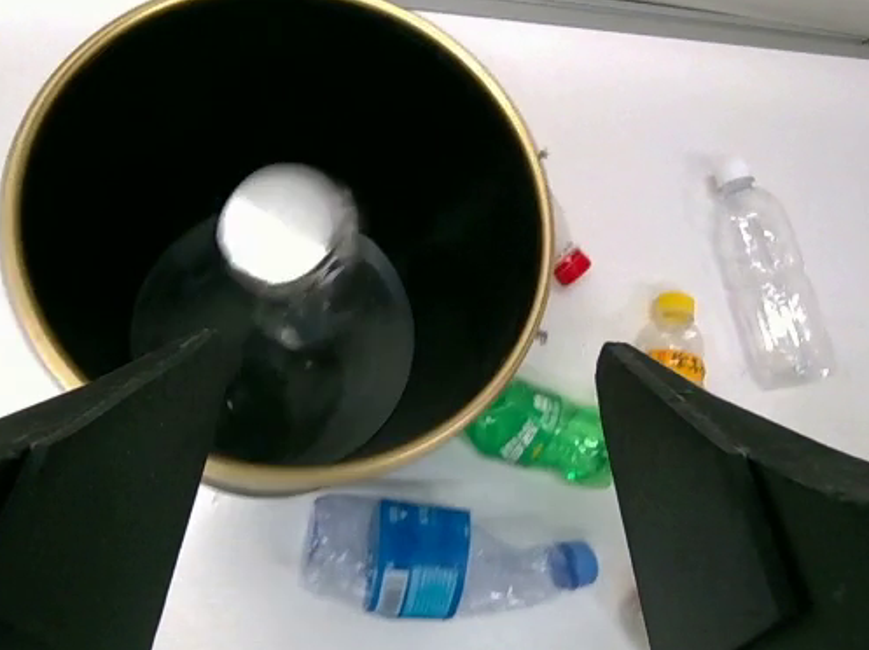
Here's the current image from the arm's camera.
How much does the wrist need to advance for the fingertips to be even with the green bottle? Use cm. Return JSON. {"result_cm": 14.7}
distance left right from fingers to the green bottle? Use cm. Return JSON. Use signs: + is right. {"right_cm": 7.5}
